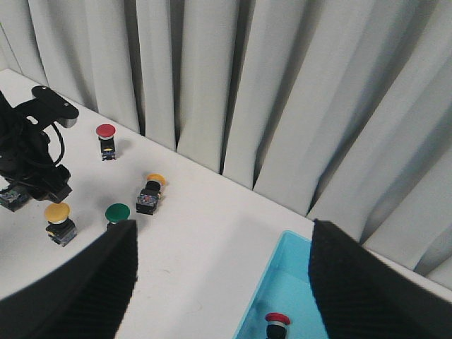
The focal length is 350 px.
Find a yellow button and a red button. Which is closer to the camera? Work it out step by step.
Yellow button: at (57, 212), depth ~ 56.1 cm
Red button: at (106, 131), depth ~ 72.3 cm
Compare the depths: 56.1 < 72.3
Closer: yellow button
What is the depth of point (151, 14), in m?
0.584
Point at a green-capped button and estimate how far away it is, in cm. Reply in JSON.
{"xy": [118, 212], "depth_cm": 58.5}
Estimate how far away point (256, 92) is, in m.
0.581
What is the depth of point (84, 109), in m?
0.876
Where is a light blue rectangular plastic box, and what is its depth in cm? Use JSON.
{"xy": [283, 291], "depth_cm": 59.8}
